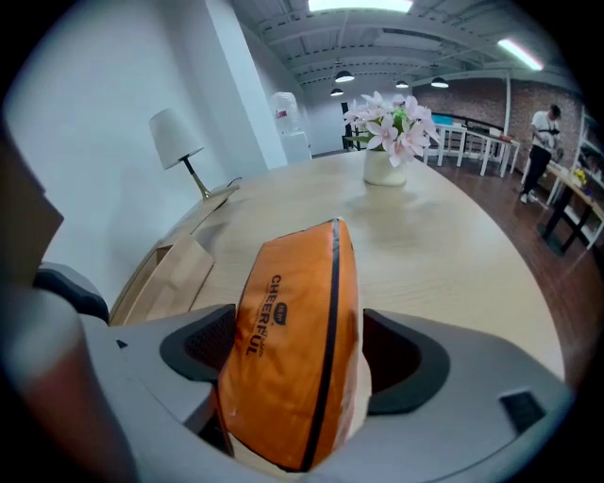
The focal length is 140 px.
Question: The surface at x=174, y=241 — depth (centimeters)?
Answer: 20.1 cm

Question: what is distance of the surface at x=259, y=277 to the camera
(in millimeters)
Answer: 118 mm

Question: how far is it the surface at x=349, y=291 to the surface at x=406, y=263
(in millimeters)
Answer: 106 mm

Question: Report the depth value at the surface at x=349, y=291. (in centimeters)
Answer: 9.7 cm

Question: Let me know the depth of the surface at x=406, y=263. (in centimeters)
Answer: 14.8 cm

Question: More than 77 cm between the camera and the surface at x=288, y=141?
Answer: yes

